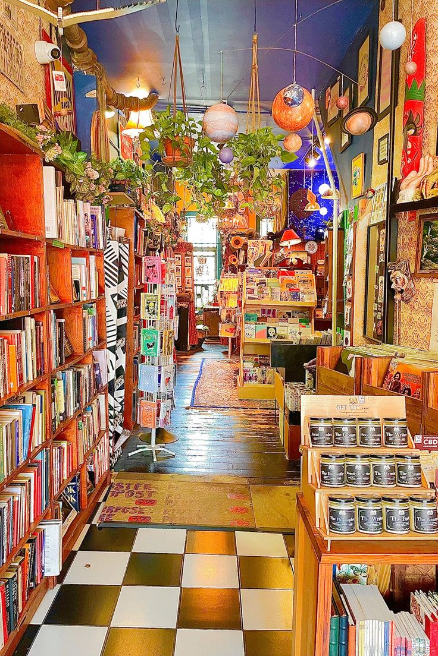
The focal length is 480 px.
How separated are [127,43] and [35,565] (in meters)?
4.93

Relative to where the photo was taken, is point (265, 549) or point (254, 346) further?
point (254, 346)

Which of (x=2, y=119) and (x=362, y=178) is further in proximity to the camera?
(x=362, y=178)

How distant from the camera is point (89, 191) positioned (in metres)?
3.31

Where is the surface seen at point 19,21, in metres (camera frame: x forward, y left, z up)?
(3.30, 1.37, 2.11)

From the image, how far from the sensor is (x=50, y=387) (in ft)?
8.92

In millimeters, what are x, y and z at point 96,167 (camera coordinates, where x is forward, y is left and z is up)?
(3744, 955, 1247)

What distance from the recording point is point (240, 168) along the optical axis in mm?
3543

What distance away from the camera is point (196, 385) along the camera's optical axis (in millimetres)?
8047

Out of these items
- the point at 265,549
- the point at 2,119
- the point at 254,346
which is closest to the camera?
the point at 2,119

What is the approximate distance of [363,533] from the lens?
161 cm

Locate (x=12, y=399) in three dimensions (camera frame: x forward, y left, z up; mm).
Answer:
(2447, 1048, -364)

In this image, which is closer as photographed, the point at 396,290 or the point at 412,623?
the point at 412,623

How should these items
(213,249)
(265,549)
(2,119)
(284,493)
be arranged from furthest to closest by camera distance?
(213,249)
(284,493)
(265,549)
(2,119)

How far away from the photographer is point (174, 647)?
2.33 metres

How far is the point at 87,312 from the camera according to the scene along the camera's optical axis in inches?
139

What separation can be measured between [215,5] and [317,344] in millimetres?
3392

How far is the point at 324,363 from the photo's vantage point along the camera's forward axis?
9.61 feet

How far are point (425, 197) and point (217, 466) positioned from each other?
118 inches

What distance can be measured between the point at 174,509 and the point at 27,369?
1.85 m

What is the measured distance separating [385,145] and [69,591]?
4057mm

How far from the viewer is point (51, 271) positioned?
3104 mm

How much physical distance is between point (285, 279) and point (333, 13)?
3.51 m
